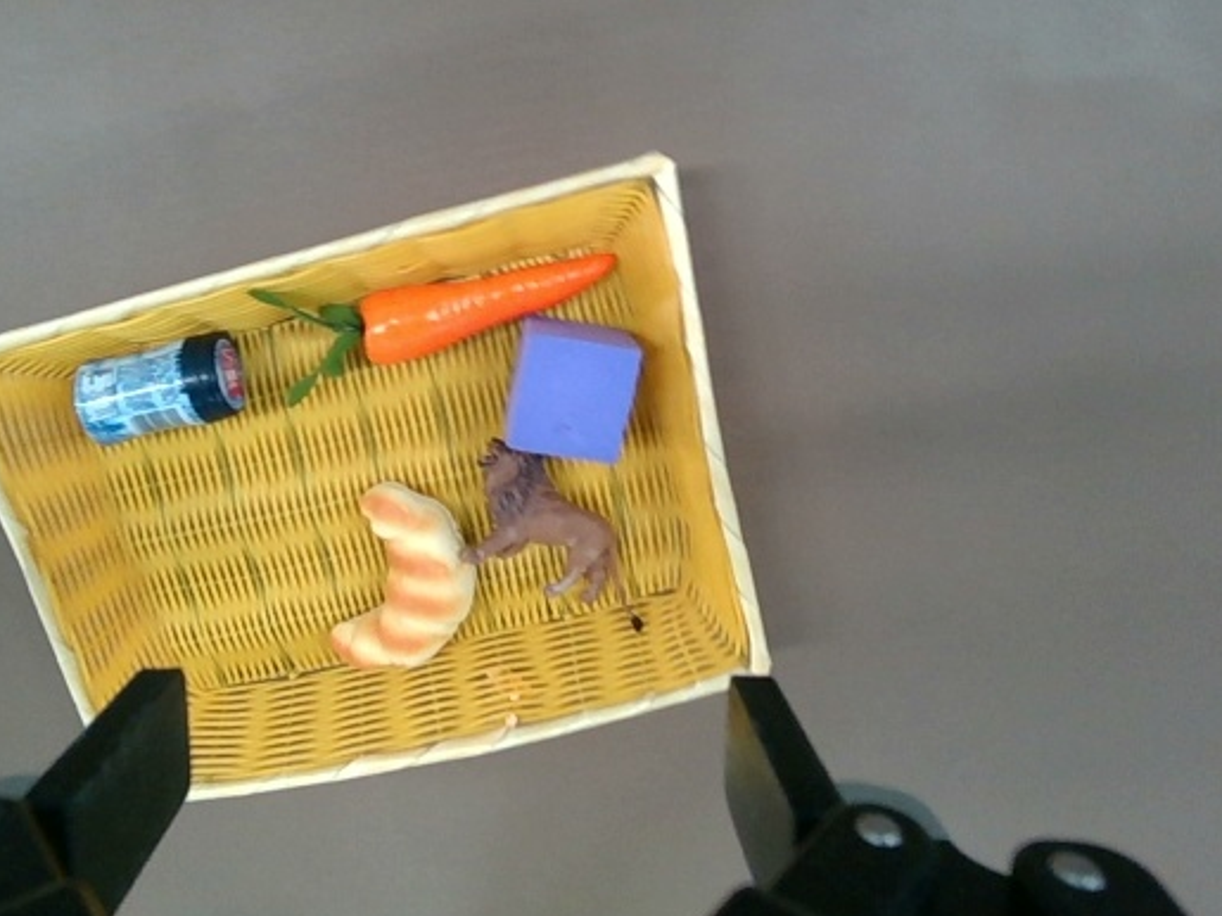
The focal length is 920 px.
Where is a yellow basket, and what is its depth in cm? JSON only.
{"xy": [207, 549], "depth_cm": 55.5}
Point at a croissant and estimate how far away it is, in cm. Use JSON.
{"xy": [430, 589], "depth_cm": 52.2}
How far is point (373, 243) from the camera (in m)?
0.453
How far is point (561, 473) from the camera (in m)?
0.540
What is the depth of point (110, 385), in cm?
48.6
